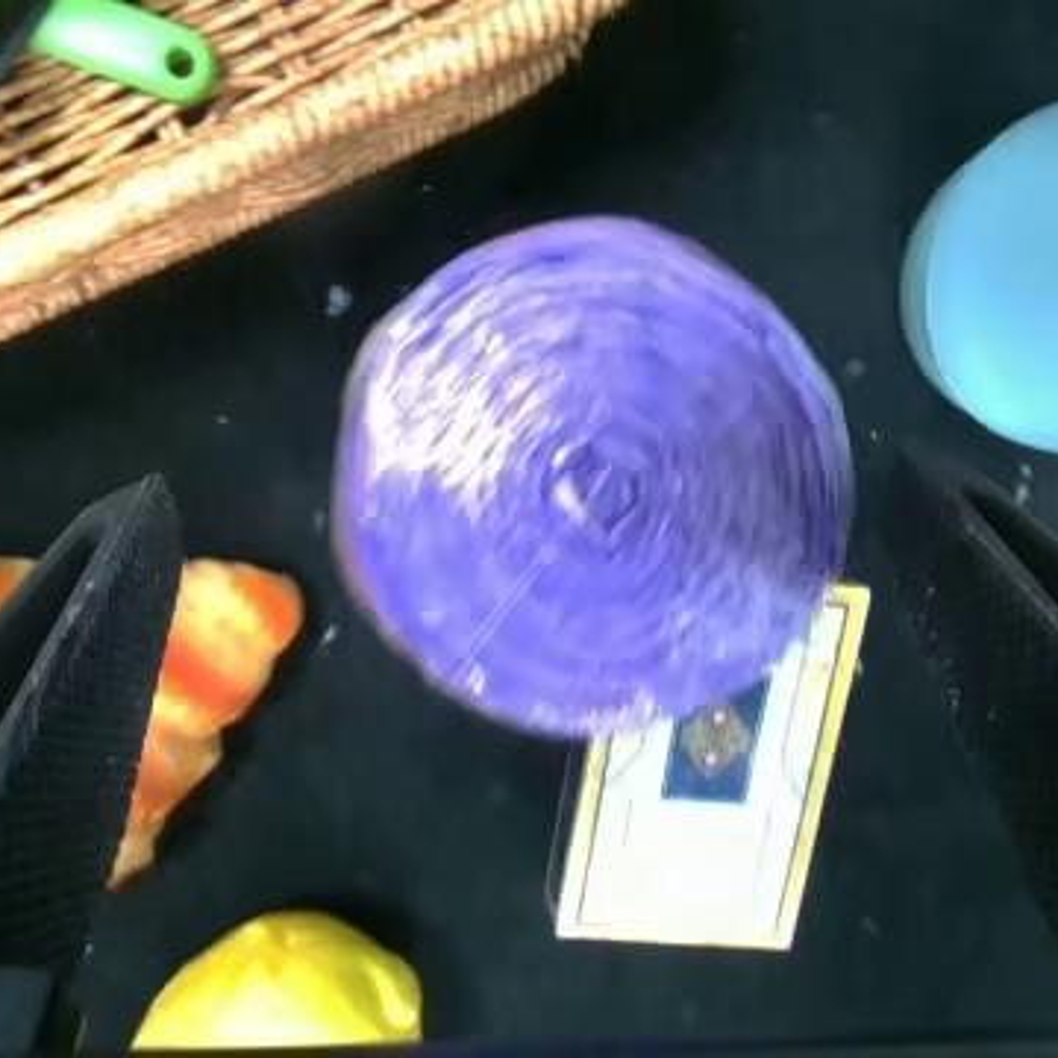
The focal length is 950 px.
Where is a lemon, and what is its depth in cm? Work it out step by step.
Position in the image: (289, 985)
Edge pixels: (171, 980), (415, 980)
Apparent span = 415 − 171 = 244 px
Real span ≈ 5.7 cm
Depth = focal length × real span / apparent span = 950 × 5.7 / 244 = 22.2 cm
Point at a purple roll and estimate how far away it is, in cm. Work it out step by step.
Position in the image: (598, 489)
Edge pixels: (406, 299), (772, 665)
Apparent span = √((772 − 406)² + (665 − 299)²) = 518 px
Real span ≈ 6.4 cm
Depth = focal length × real span / apparent span = 950 × 6.4 / 518 = 11.7 cm
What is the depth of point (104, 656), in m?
0.10
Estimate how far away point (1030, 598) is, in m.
0.09
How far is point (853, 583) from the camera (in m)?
0.22
